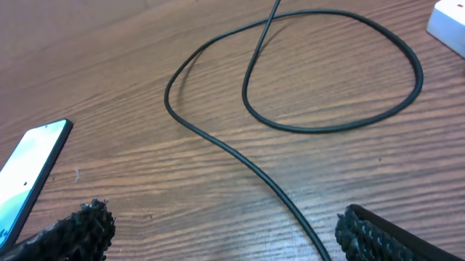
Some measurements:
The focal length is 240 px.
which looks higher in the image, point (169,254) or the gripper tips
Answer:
the gripper tips
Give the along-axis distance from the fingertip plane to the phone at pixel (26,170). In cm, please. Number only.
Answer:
15.3
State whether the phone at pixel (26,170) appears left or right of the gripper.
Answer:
left
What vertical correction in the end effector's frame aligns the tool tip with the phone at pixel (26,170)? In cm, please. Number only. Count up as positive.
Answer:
-8.4
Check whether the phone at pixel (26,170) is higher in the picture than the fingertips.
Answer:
yes
